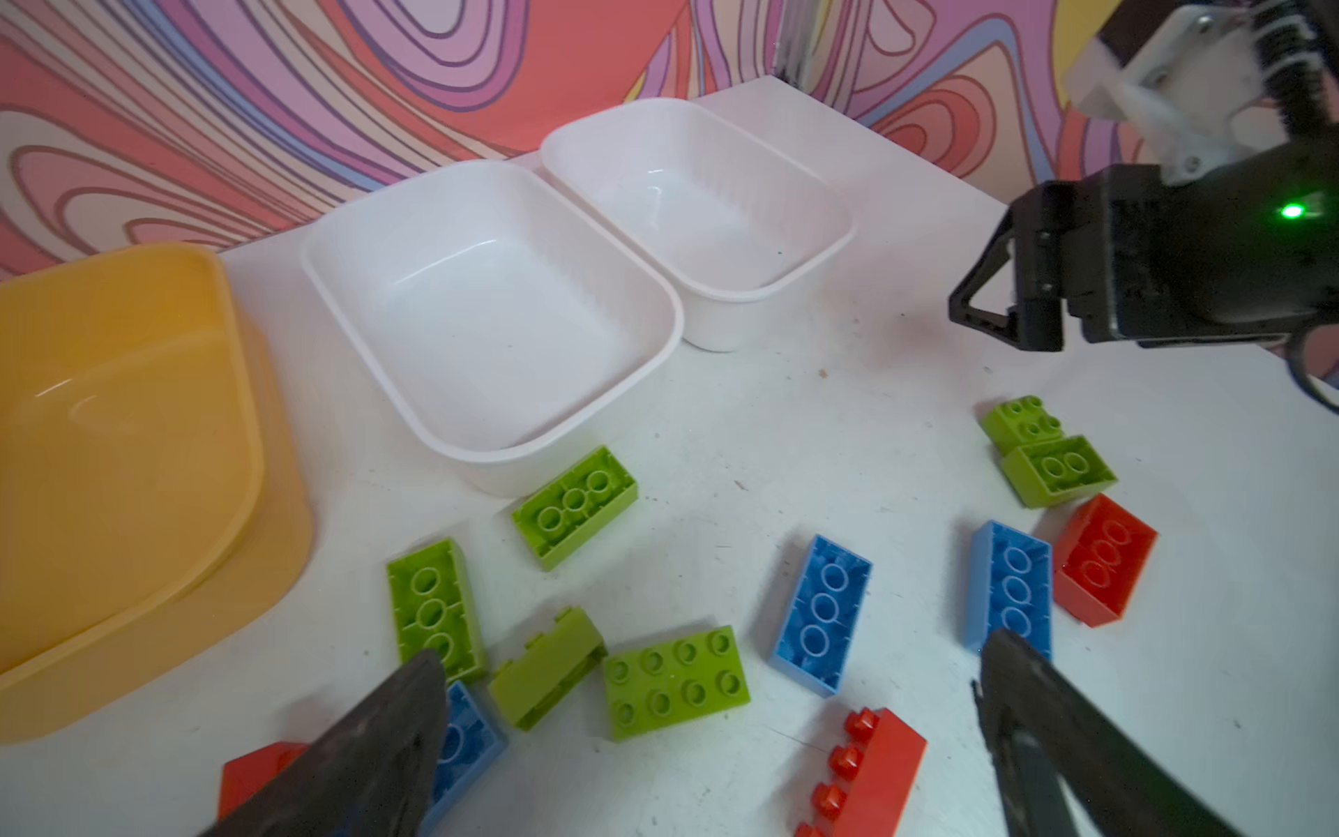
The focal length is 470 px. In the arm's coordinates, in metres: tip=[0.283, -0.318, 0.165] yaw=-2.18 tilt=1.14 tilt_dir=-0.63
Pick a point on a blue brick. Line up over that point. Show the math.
Blue brick: at (811, 652)
Spot straight below the gripper: (650, 755)
Offset right in the image ≈ 0.074 m
Offset up in the image ≈ 0.035 m
Image right, in the arm's axes = (cos(yaw), sin(yaw)) = (cos(-2.18), sin(-2.18)) = (-0.572, -0.820)
Image up, in the arm's axes = (-sin(yaw), cos(yaw)) = (0.820, -0.572)
Move = offset right × image right + offset up × image up = 0.074 × (-0.572, -0.820) + 0.035 × (0.820, -0.572) = (-0.014, -0.081) m
Target = tip + move = (0.283, -0.318) + (-0.014, -0.081) = (0.269, -0.399) m
Length of the move = √((-0.014)² + (-0.081)²) = 0.082 m
Lined up already (within 0.02 m)? 0.082 ≥ 0.02, so no
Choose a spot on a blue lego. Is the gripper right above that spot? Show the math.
Blue lego: at (471, 745)
Spot straight below the gripper: (650, 755)
Offset right in the image ≈ -0.076 m
Offset up in the image ≈ 0.003 m
Image right, in the arm's axes = (cos(yaw), sin(yaw)) = (cos(-2.18), sin(-2.18)) = (-0.572, -0.820)
Image up, in the arm's axes = (-sin(yaw), cos(yaw)) = (0.820, -0.572)
Move = offset right × image right + offset up × image up = -0.076 × (-0.572, -0.820) + 0.003 × (0.820, -0.572) = (0.046, 0.061) m
Target = tip + move = (0.283, -0.318) + (0.046, 0.061) = (0.329, -0.257) m
Length of the move = √(0.046² + 0.061²) = 0.076 m
Lined up (within 0.02 m)? 0.076 ≥ 0.02, so no
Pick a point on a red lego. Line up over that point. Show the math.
Red lego: at (1104, 547)
Spot straight below the gripper: (650, 755)
Offset right in the image ≈ 0.253 m
Offset up in the image ≈ 0.087 m
Image right, in the arm's axes = (cos(yaw), sin(yaw)) = (cos(-2.18), sin(-2.18)) = (-0.572, -0.820)
Image up, in the arm's axes = (-sin(yaw), cos(yaw)) = (0.820, -0.572)
Move = offset right × image right + offset up × image up = 0.253 × (-0.572, -0.820) + 0.087 × (0.820, -0.572) = (-0.073, -0.257) m
Target = tip + move = (0.283, -0.318) + (-0.073, -0.257) = (0.210, -0.575) m
Length of the move = √((-0.073)² + (-0.257)²) = 0.267 m
Lined up already (within 0.02 m)? 0.267 ≥ 0.02, so no
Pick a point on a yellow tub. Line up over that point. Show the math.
Yellow tub: at (155, 518)
Spot straight below the gripper: (650, 755)
Offset right in the image ≈ -0.280 m
Offset up in the image ≈ 0.104 m
Image right, in the arm's axes = (cos(yaw), sin(yaw)) = (cos(-2.18), sin(-2.18)) = (-0.572, -0.820)
Image up, in the arm's axes = (-sin(yaw), cos(yaw)) = (0.820, -0.572)
Move = offset right × image right + offset up × image up = -0.280 × (-0.572, -0.820) + 0.104 × (0.820, -0.572) = (0.245, 0.170) m
Target = tip + move = (0.283, -0.318) + (0.245, 0.170) = (0.528, -0.148) m
Length of the move = √(0.245² + 0.170²) = 0.298 m
Lined up already (within 0.02 m)? 0.298 ≥ 0.02, so no
